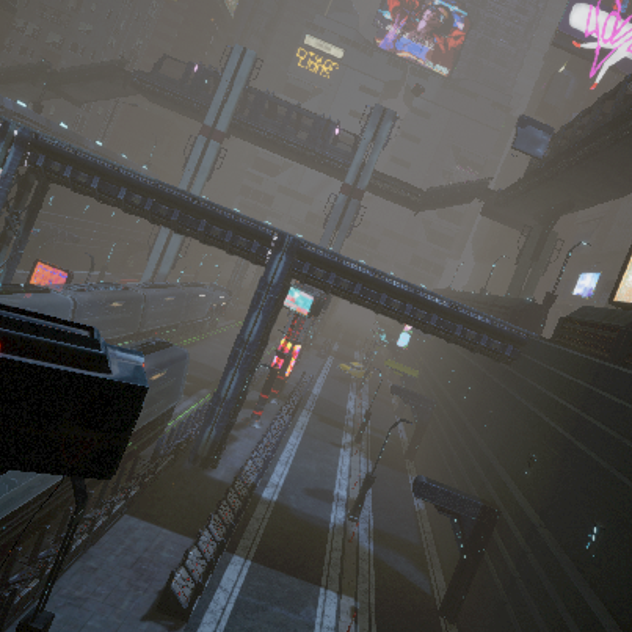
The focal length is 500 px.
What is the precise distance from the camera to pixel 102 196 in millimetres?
25491

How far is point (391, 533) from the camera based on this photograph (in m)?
25.7

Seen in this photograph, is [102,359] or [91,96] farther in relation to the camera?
[91,96]

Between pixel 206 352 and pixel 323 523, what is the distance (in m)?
30.1

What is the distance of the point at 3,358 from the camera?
18.9 feet

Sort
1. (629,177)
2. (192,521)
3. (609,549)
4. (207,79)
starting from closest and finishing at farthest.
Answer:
(609,549)
(192,521)
(629,177)
(207,79)

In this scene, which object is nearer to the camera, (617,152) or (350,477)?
(617,152)

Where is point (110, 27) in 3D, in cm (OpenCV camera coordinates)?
(-2723, -3929, 7090)

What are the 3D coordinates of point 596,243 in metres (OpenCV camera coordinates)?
(33.29, -8.54, 54.91)

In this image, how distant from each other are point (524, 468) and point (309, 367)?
3867 cm

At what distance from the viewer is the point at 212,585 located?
58.9 feet

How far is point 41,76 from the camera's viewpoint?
50652mm

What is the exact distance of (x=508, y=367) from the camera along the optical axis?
2498cm

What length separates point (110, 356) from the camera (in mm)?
6956

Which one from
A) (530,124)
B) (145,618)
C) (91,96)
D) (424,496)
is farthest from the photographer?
(91,96)

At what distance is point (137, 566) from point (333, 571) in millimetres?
7574

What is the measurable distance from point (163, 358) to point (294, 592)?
13.1 meters

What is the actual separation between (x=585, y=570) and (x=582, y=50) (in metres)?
61.8

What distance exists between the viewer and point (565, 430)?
56.5ft

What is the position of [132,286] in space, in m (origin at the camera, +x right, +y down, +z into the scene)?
(-21.61, -3.80, 64.49)

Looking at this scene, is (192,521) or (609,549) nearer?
(609,549)

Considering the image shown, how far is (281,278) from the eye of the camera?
80.7ft

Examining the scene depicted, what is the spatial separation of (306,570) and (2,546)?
10277 millimetres
